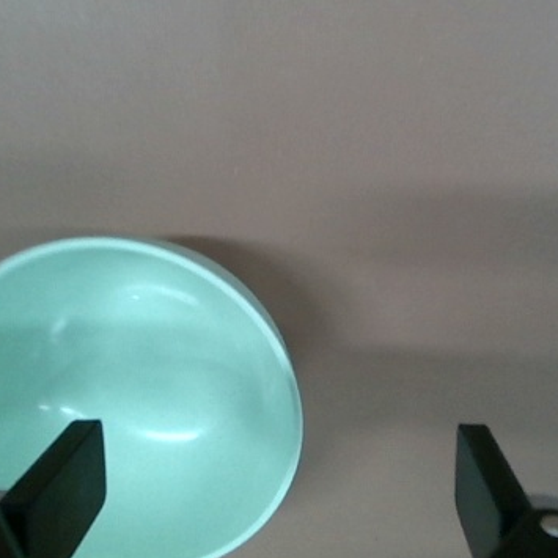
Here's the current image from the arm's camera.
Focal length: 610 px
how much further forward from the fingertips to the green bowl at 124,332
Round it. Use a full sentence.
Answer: Depth-wise, along the approach, the green bowl at 124,332 lies in front of the fingers by 0.10 m.
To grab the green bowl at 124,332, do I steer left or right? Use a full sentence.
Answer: Horizontally, the green bowl at 124,332 is offset from the gripper to the left.
